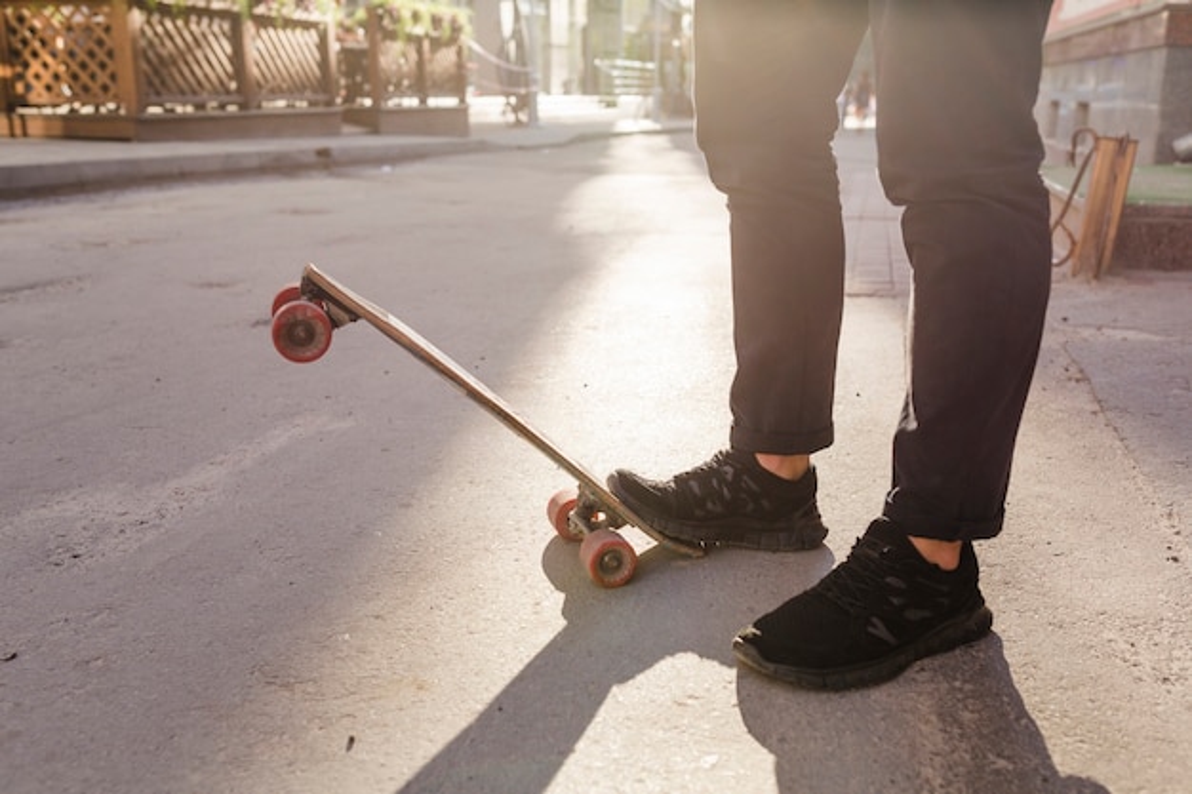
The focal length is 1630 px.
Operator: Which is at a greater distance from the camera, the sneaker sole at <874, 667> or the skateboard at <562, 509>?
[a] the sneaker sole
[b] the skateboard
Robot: b
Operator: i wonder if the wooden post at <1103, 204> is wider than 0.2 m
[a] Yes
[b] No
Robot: b
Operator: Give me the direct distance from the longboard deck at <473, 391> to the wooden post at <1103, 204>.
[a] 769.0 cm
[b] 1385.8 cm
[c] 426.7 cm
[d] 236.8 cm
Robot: d
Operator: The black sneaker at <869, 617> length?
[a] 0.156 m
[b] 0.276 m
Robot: b
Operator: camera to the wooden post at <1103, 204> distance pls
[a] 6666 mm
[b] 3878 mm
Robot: b
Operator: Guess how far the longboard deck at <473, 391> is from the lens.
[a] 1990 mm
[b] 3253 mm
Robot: a
